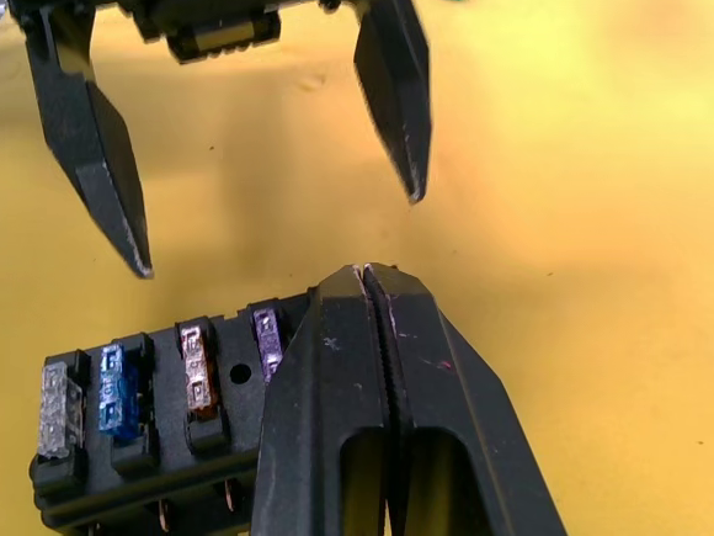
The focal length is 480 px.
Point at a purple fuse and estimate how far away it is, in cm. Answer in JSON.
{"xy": [268, 341], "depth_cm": 10.8}
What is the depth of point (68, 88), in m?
0.12
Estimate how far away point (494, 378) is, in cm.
6.6
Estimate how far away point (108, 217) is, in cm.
11.5
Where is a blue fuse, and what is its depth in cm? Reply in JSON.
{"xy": [118, 412], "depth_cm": 9.8}
